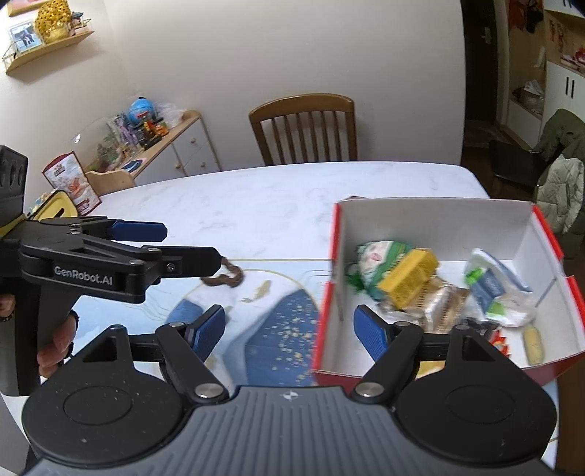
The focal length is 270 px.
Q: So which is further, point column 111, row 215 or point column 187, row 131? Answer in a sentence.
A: Point column 187, row 131 lies farther out.
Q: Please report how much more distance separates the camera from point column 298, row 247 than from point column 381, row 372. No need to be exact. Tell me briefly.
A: By about 15 inches.
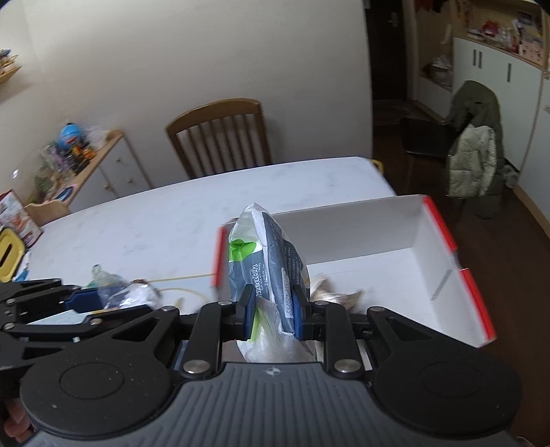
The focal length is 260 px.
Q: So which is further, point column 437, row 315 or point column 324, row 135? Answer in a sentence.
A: Point column 324, row 135 lies farther out.
